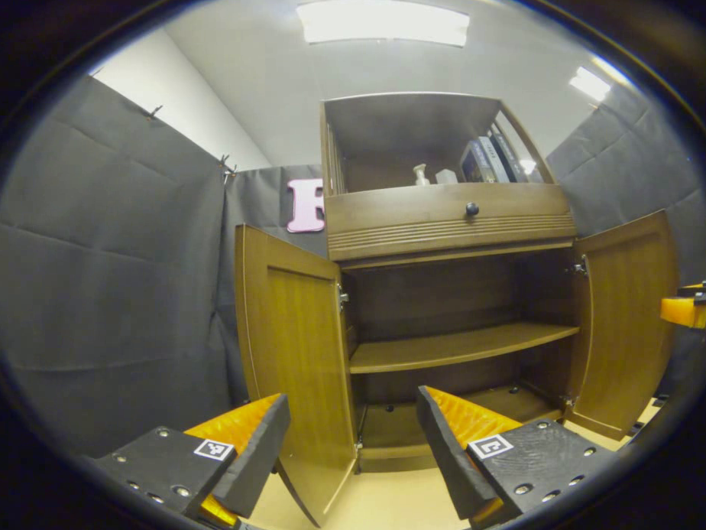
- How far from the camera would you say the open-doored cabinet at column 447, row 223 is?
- 46.0cm.
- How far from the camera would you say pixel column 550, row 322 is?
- 51.0cm.
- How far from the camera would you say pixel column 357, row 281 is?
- 77.5cm.
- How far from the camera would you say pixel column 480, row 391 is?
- 68.6cm.
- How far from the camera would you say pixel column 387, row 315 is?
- 75.9cm.
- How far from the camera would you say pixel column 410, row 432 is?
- 53.1cm.
